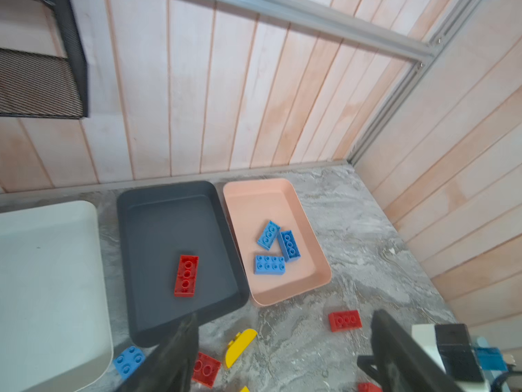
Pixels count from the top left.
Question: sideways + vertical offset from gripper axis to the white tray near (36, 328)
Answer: left by 0.347 m, down by 0.217 m

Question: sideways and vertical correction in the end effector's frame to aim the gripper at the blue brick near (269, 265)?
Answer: left by 0.027 m, down by 0.251 m

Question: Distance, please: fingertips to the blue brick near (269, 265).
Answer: 0.393 m

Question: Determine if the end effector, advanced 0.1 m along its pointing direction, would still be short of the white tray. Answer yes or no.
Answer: yes

